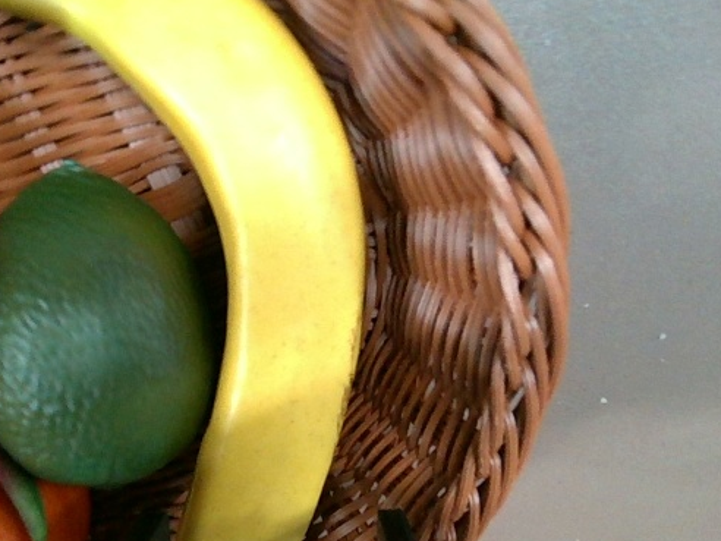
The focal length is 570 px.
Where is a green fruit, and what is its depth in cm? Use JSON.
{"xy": [91, 352], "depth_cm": 13.0}
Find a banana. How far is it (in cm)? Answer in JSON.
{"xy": [208, 56], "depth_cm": 12.6}
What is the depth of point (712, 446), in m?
0.207
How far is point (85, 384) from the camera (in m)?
0.131
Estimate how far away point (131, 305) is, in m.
0.132
